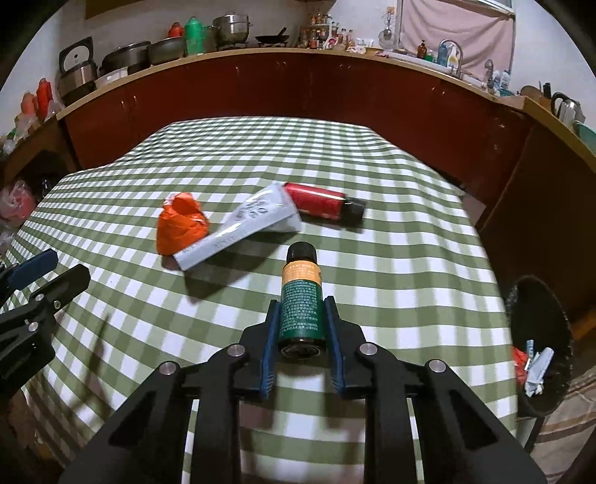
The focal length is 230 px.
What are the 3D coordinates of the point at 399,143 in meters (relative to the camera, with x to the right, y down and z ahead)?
(0.738, -0.815, 1.482)

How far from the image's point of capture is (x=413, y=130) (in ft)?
4.38

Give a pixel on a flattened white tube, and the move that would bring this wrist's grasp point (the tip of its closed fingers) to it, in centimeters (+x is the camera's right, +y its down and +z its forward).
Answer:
(242, 227), offset (-3.9, -5.1, 1.3)

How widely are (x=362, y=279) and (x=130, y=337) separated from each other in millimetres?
171

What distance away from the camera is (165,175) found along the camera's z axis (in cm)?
25.0

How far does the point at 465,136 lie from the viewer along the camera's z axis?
3.601 feet

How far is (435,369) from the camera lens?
0.06 m

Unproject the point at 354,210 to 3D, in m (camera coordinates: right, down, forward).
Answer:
(0.041, -0.031, 0.174)

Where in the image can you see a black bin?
(540, 335)

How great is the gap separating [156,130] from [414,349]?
1365mm

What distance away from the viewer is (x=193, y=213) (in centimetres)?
15.8

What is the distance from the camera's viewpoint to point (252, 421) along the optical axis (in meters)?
0.10

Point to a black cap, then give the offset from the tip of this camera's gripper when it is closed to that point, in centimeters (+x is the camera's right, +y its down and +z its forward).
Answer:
[354, 211], offset (4.0, -6.8, 4.4)

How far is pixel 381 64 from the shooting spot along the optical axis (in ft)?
3.68

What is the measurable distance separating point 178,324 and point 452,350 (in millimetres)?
178

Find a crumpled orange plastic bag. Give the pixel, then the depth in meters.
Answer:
[181, 223], 0.141 meters

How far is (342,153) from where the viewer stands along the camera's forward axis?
300 millimetres

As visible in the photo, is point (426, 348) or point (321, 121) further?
point (321, 121)

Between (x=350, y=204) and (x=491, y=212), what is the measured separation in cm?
53.6

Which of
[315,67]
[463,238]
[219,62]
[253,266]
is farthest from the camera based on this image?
[315,67]

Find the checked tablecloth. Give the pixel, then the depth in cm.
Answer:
(410, 261), 16.2 cm
